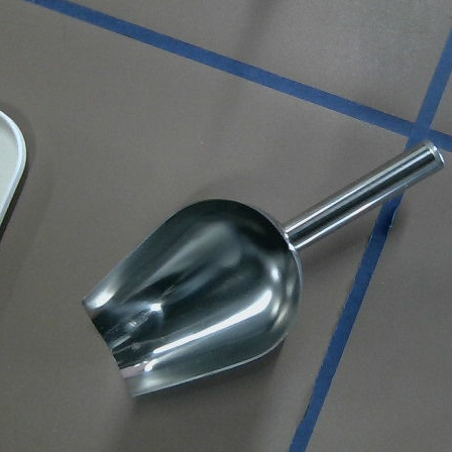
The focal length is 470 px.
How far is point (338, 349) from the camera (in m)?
0.303
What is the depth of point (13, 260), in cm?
32.4
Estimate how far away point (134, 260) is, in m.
0.290
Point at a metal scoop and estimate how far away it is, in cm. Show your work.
Position in the image: (203, 300)
Edges: (108, 344), (442, 160)
Size in the image = sqrt((442 - 108)^2 + (344 - 160)^2) = 381 px
Physical size: about 23.9 cm
Depth = focal length * physical size / size in the image = 470 * 23.9 / 381 = 29.5 cm
